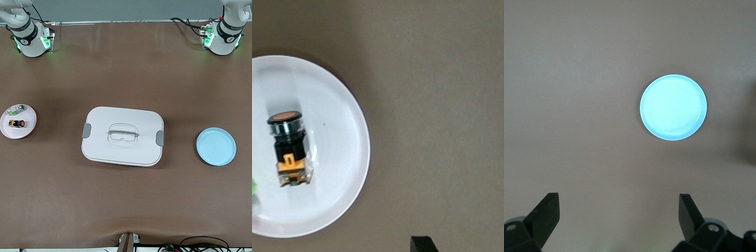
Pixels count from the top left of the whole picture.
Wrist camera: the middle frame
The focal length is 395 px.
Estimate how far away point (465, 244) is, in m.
0.392
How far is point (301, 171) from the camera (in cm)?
37.4
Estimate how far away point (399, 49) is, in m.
0.384
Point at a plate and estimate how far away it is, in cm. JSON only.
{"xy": [338, 115], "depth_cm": 39.4}
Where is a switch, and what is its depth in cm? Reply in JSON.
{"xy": [287, 145], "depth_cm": 37.2}
